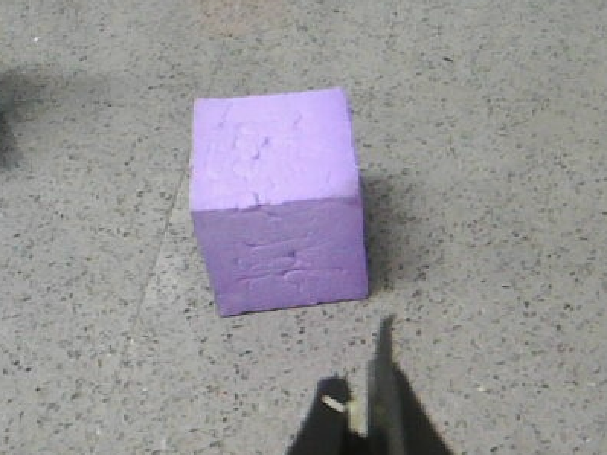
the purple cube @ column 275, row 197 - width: 56 mm
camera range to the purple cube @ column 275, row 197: 252 mm
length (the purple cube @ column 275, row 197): 80 mm
